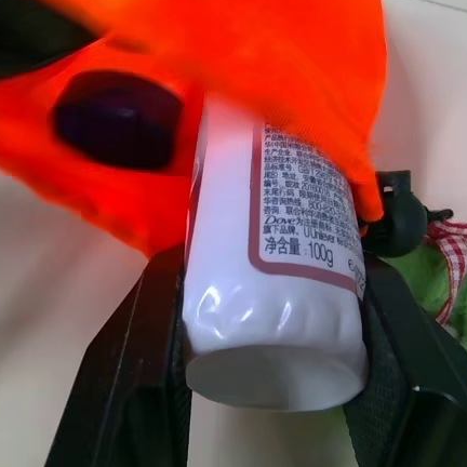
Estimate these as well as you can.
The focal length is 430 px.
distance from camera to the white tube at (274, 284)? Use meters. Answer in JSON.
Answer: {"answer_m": 0.062}
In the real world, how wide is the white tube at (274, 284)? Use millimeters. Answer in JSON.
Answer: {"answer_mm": 29}
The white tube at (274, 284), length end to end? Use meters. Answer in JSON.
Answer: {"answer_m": 0.051}
